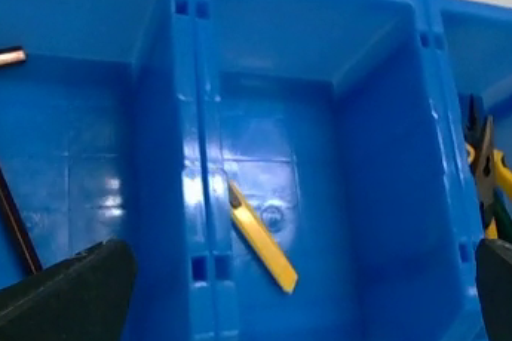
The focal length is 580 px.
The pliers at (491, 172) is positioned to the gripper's right.
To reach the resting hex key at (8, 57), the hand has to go left.
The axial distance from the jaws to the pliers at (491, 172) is 0.211 m.
